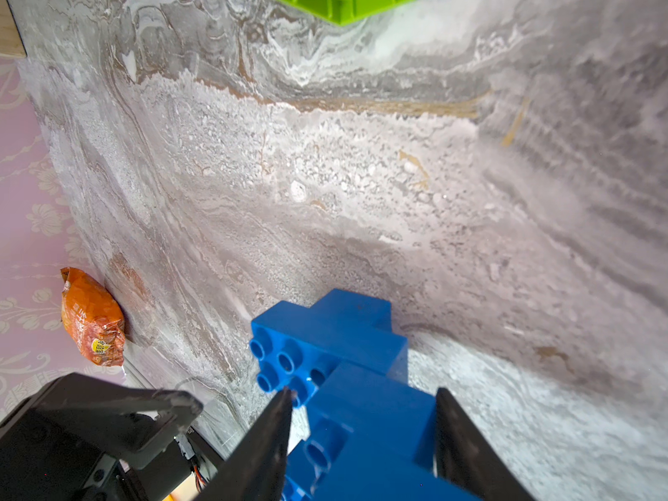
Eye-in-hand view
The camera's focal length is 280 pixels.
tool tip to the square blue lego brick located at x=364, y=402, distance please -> The gap is 1.8 centimeters.
